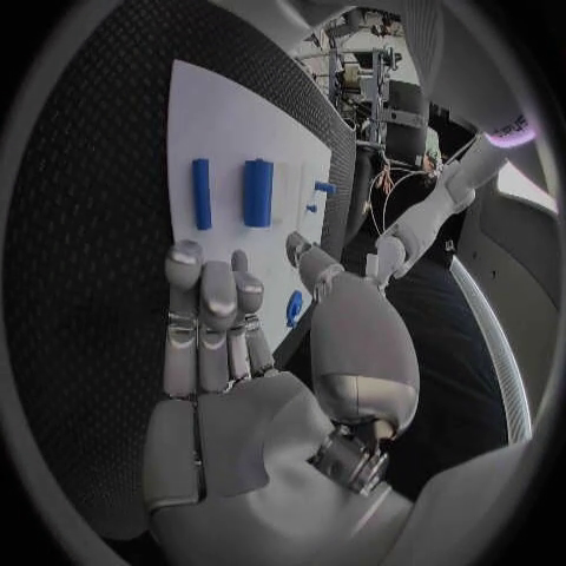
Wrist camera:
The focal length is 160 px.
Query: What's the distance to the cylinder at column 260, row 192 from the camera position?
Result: 15.6 cm.
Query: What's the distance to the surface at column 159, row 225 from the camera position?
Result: 11.0 cm.
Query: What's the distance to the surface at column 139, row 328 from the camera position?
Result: 11.2 cm.
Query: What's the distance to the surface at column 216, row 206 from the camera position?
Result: 14.9 cm.
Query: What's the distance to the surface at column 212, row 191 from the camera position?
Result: 14.0 cm.
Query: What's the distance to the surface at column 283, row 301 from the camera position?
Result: 33.8 cm.
